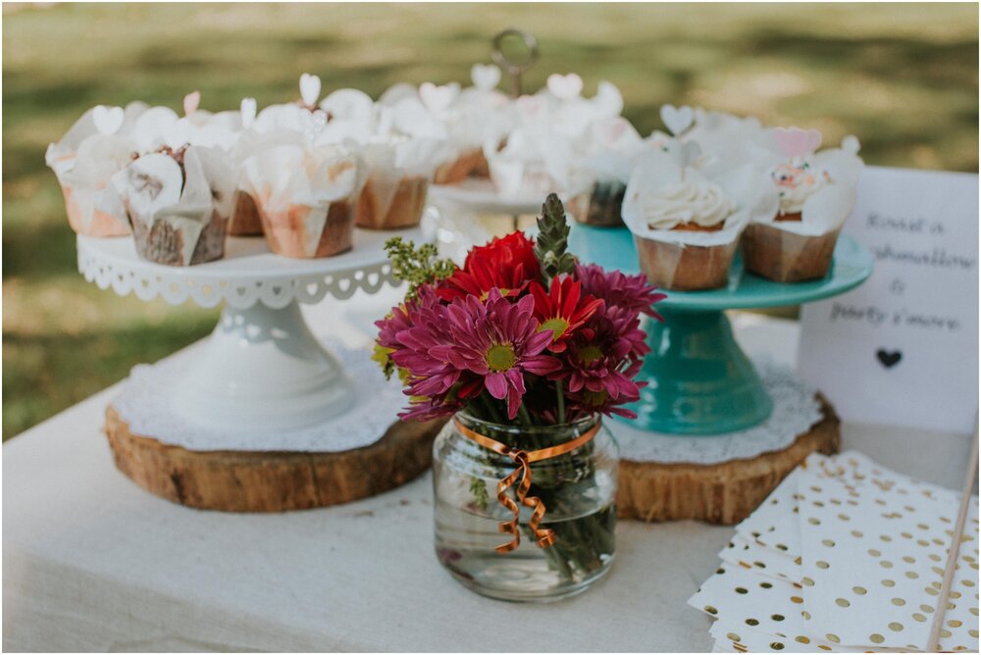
estimated width of the flower bouquet at x=520, y=403 = 15 cm
the mason jar at x=548, y=488 physical width = 12 cm
the turquoise cake stand at x=707, y=341 vs the flower bouquet at x=520, y=403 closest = the flower bouquet
depth to the white cake stand at x=251, y=326 = 114 cm
